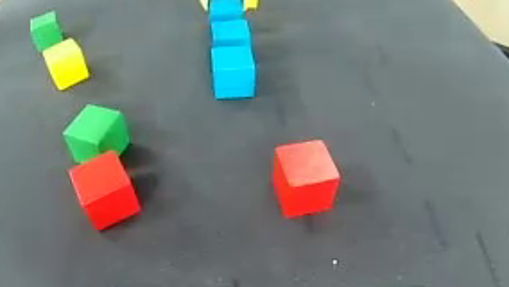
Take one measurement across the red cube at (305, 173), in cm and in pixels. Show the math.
True span ≈ 4.0 cm
Edge pixels: (299, 143), (313, 212)
Span in the image = √((313 − 299)² + (212 − 143)²) = 70 px
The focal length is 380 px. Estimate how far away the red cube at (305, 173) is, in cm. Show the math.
Distance from the camera = focal length × true span / span in the image = 380 × 4.0 / 70 = 21.7 cm
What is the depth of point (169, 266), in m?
0.21
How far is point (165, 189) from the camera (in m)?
0.24
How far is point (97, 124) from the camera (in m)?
0.23
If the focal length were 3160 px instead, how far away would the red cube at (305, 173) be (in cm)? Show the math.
Distance from the camera = focal length × true span / span in the image = 3160 × 4.0 / 70 = 180.6 cm
